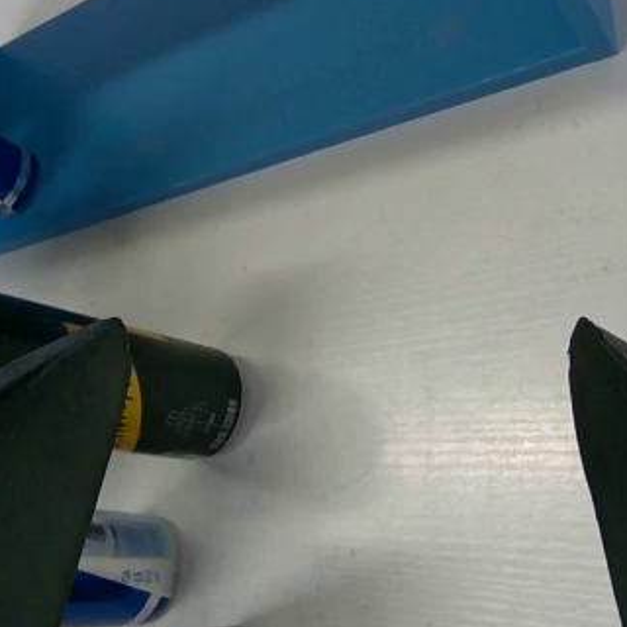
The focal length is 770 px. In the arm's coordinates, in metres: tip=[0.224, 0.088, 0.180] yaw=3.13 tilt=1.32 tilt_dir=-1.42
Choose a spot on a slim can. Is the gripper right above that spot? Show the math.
Slim can: at (128, 569)
Where the gripper would land: (618, 453)
Error right in the image ≈ -0.217 m
Error up in the image ≈ -0.043 m
Image right, in the arm's axes = (cos(yaw), sin(yaw)) = (cos(3.13), sin(3.13)) = (-1.000, 0.012)
Image up, in the arm's axes = (-sin(yaw), cos(yaw)) = (-0.012, -1.000)
Move = error right * image right + error up * image up = -0.217 * (-1.000, 0.012) + (-0.043) * (-0.012, -1.000) = (0.218, 0.040) m
New position = tip + move = (0.224, 0.088) + (0.218, 0.040) = (0.442, 0.128) m
Length of the move = sqrt(0.218^2 + 0.040^2) = 0.222 m
Lined up (within 0.02 m)? 0.222 >= 0.02, so no
